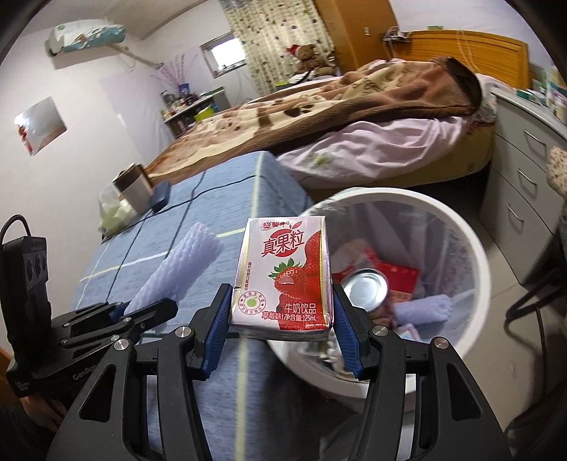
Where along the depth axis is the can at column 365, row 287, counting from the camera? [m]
0.196 m
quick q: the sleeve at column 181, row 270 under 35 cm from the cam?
Yes
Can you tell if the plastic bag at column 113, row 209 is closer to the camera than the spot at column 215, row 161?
Yes
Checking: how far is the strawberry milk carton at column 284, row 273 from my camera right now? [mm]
116 mm
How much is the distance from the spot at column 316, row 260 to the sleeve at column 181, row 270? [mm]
115 mm
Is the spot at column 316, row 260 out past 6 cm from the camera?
Yes
